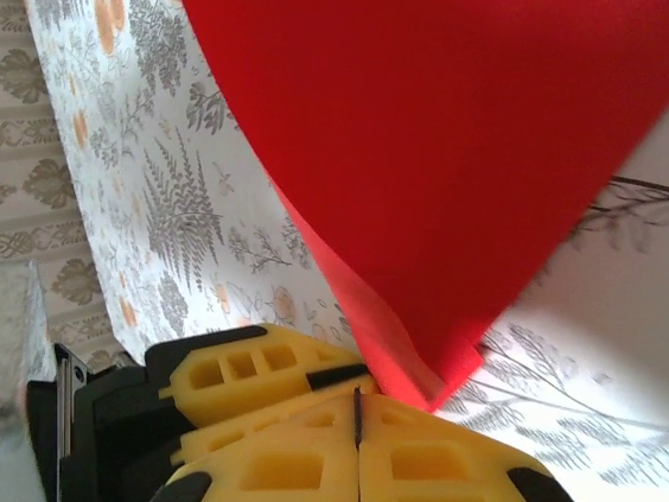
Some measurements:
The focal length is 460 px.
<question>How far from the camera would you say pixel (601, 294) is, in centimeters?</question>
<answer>8.8 centimeters.</answer>
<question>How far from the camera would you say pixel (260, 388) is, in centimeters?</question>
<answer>14.3 centimeters.</answer>
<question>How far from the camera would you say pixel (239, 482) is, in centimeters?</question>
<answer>6.2 centimeters.</answer>
